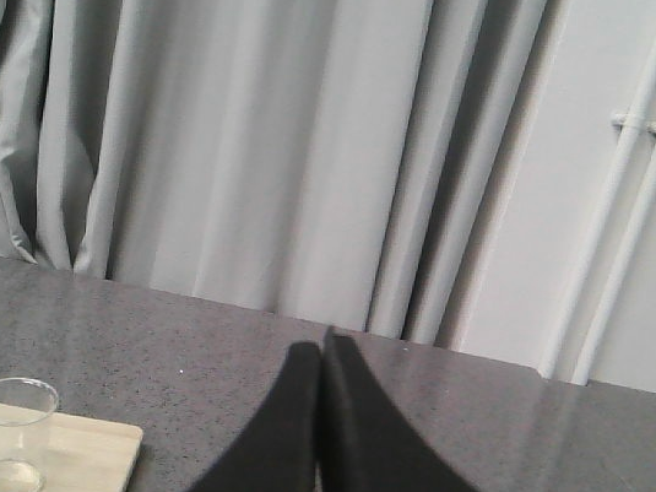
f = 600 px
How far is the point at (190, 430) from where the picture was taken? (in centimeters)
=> 52.2
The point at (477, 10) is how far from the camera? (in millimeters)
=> 695
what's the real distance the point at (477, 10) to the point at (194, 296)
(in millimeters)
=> 499
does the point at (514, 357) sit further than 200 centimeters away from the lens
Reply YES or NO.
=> NO
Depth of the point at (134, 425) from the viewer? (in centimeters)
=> 51.1
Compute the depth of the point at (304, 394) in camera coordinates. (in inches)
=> 3.6
